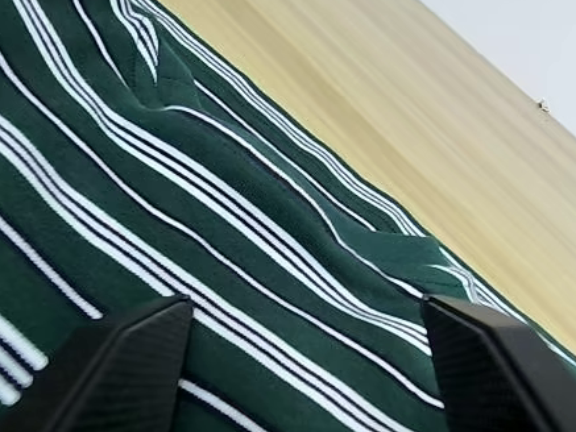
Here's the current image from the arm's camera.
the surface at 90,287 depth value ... 98 mm
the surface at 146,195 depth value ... 127 mm
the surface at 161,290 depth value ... 107 mm
